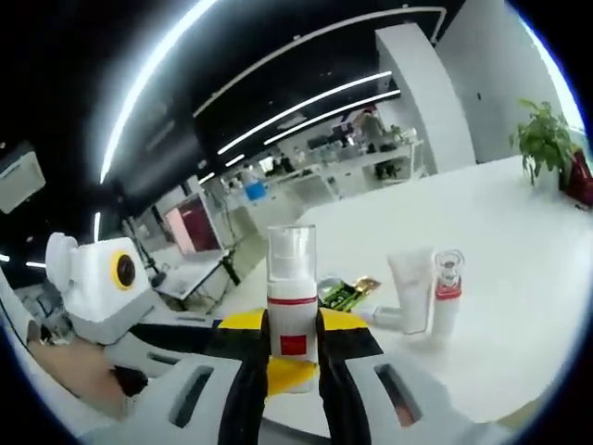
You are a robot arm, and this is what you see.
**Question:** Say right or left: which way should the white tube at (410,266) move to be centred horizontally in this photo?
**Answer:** left

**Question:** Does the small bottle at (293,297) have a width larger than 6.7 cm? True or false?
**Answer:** false

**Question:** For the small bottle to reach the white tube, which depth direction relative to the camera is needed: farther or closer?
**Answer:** farther

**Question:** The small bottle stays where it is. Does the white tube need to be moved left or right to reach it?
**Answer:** left

